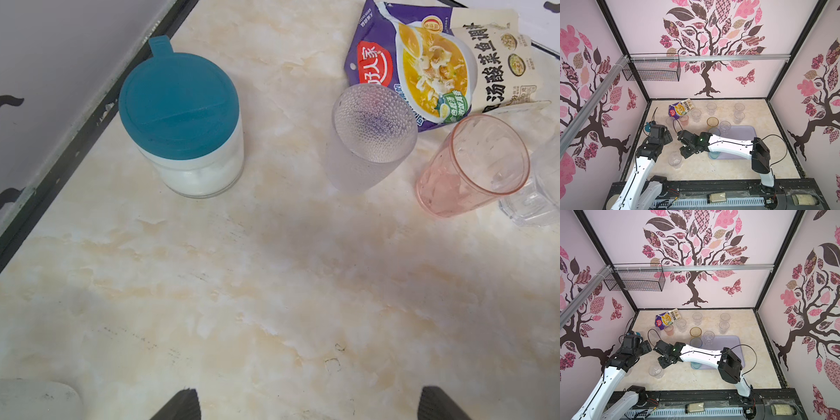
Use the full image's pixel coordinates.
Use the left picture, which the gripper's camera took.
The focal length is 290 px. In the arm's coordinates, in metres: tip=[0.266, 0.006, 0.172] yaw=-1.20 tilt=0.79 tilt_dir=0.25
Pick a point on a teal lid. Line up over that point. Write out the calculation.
Teal lid: pixel (181, 115)
Where the gripper would land: (282, 368)
Offset right in the picture ≈ -0.080 m
Offset up in the picture ≈ 0.166 m
Picture right, in the arm's axes = (cos(yaw), sin(yaw)) = (cos(-1.20), sin(-1.20)) = (0.362, -0.932)
Picture up, in the arm's axes = (-sin(yaw), cos(yaw)) = (0.932, 0.362)
Move = offset right × picture right + offset up × picture up = -0.080 × (0.362, -0.932) + 0.166 × (0.932, 0.362) = (0.126, 0.135) m
New position = tip + move = (0.266, 0.006) + (0.126, 0.135) = (0.392, 0.141) m
Distance to move = √(0.126² + 0.135²) = 0.185 m
Lined up already (within 0.02 m)? 0.185 ≥ 0.02, so no
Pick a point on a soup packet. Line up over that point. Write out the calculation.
Soup packet: pixel (438, 65)
Where the gripper would land: (282, 368)
Offset right in the picture ≈ 0.181 m
Offset up in the picture ≈ 0.317 m
Picture right, in the arm's axes = (cos(yaw), sin(yaw)) = (cos(-1.20), sin(-1.20)) = (0.362, -0.932)
Picture up, in the arm's axes = (-sin(yaw), cos(yaw)) = (0.932, 0.362)
Move = offset right × picture right + offset up × picture up = 0.181 × (0.362, -0.932) + 0.317 × (0.932, 0.362) = (0.361, -0.054) m
New position = tip + move = (0.266, 0.006) + (0.361, -0.054) = (0.627, -0.048) m
Distance to move = √(0.361² + (-0.054)²) = 0.365 m
Lined up already (within 0.02 m)? 0.365 ≥ 0.02, so no
